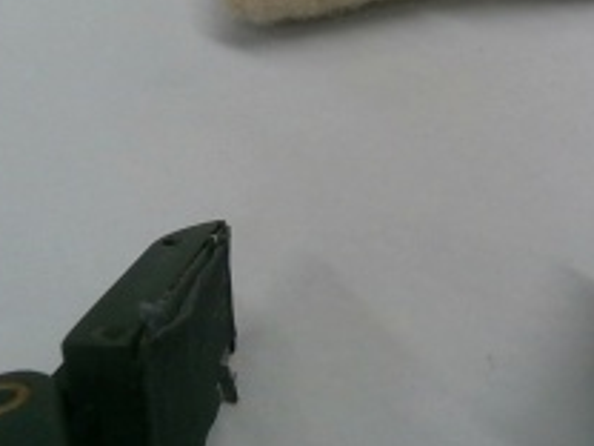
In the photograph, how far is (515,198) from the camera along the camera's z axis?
0.120 meters

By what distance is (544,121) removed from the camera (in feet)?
0.420

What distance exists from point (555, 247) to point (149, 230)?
3.09 inches

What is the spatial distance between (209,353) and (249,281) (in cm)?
3.4

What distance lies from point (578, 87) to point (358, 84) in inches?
1.94

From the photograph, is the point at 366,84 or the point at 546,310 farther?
the point at 366,84

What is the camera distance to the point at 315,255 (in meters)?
0.119

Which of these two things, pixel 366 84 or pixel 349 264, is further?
pixel 366 84

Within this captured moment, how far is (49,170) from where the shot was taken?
0.136 m

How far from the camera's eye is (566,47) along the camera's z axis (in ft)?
0.454

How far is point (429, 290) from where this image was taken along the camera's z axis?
0.112 meters

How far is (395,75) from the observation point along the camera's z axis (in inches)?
5.46

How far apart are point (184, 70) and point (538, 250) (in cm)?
8.8

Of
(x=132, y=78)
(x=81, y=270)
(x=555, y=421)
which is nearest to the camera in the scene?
(x=555, y=421)

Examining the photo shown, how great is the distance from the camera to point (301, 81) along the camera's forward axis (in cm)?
14.1

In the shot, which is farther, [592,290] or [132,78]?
[132,78]

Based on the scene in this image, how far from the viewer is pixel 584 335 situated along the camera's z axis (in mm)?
105

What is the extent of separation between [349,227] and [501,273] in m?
0.030

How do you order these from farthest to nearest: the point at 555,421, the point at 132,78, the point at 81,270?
1. the point at 132,78
2. the point at 81,270
3. the point at 555,421

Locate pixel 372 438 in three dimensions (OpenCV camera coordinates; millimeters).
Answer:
(13, 35, 101)

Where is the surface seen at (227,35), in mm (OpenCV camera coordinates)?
(-16, -44, 150)

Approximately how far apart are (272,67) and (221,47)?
14 mm

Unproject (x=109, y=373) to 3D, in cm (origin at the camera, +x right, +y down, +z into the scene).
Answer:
(-1.9, 1.5, 6.6)
